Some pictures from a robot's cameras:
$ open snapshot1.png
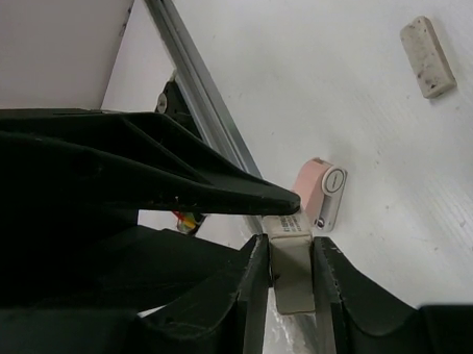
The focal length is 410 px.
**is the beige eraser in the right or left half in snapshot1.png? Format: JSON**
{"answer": "right"}

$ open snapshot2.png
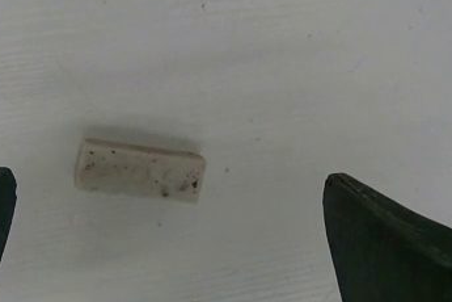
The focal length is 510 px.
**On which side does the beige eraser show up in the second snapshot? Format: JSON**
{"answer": "left"}

